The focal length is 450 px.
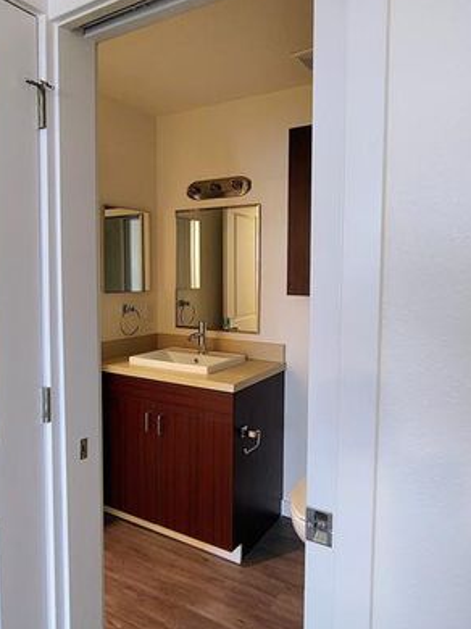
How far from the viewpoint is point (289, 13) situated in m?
1.79

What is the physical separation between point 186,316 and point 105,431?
0.89m

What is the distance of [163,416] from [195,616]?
887 mm

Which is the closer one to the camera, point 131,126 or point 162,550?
point 162,550

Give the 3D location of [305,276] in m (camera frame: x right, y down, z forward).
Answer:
(0.37, -0.21, 2.41)

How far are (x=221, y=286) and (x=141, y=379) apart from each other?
2.67 ft

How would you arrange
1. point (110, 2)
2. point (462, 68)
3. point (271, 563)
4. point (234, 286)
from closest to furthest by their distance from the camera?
point (462, 68) < point (110, 2) < point (271, 563) < point (234, 286)

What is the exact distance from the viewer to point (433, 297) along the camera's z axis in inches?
28.3

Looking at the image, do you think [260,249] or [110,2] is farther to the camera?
[260,249]

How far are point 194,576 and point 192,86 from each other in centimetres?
260

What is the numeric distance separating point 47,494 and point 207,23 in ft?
6.09

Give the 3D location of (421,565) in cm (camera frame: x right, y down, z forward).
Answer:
(30, 41, 75)

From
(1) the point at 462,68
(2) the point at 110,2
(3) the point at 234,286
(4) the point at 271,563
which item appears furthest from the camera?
(3) the point at 234,286

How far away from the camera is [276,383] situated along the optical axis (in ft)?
8.56

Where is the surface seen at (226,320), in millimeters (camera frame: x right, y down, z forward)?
(-63, 33, 2873)

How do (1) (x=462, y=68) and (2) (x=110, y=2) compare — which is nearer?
(1) (x=462, y=68)

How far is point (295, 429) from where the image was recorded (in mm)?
2670

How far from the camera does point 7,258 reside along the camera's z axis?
1.04 meters

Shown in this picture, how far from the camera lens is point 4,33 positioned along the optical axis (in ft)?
3.28

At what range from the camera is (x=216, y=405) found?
220cm

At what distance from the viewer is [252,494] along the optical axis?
240 centimetres

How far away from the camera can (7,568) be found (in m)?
1.09

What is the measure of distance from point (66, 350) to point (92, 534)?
55cm
